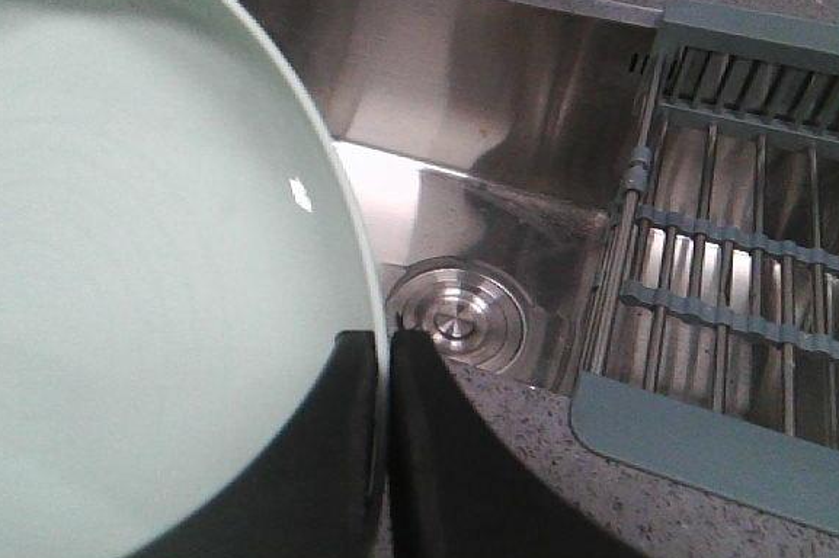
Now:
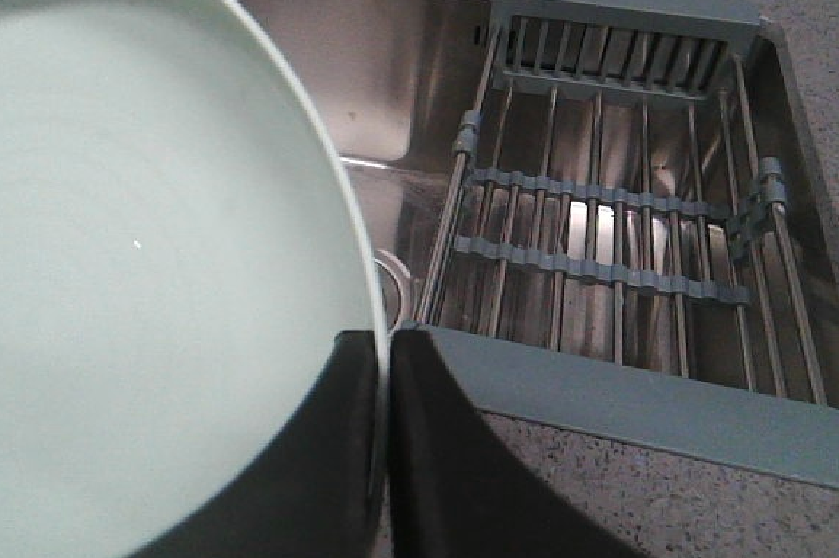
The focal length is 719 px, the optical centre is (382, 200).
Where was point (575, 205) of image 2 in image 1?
[737, 254]
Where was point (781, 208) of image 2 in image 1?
out of view
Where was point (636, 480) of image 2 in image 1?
out of view
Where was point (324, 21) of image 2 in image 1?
[473, 36]
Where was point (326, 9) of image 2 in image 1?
[476, 25]
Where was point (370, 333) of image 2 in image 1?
on the gripper
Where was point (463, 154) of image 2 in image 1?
[634, 193]
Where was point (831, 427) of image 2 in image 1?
out of view
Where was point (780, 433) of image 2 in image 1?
out of view
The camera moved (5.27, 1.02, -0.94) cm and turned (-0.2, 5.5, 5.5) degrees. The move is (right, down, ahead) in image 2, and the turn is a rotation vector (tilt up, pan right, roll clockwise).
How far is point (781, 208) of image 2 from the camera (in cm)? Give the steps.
Same point in image 1: out of view, so can't triangulate
Depth by eye: about 39.9 cm
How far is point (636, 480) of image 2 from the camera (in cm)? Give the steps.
Same point in image 1: out of view, so can't triangulate
Depth by eye: about 27.3 cm
